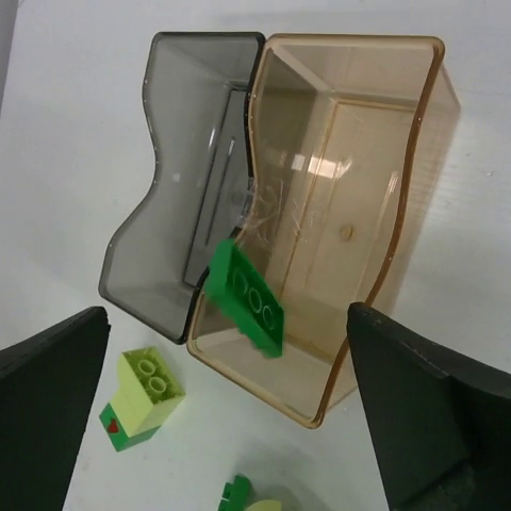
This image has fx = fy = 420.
For the fingertips, which is closer: the dark green lego or the smoky grey container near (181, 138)?
The dark green lego

